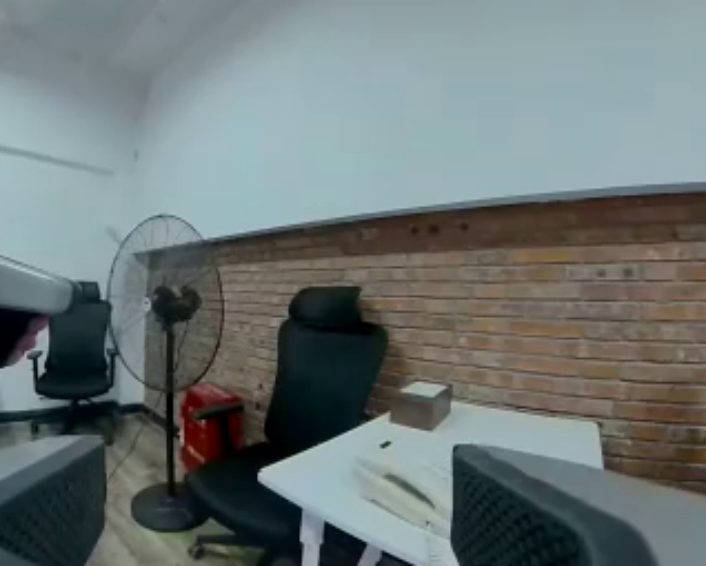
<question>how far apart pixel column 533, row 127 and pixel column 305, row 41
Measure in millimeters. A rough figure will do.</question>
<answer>roughly 1236 mm</answer>
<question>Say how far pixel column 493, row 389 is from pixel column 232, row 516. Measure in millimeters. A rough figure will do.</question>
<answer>Around 964 mm, point to point.</answer>
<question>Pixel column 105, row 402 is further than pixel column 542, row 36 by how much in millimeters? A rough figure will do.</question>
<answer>Around 1233 mm, I think.</answer>
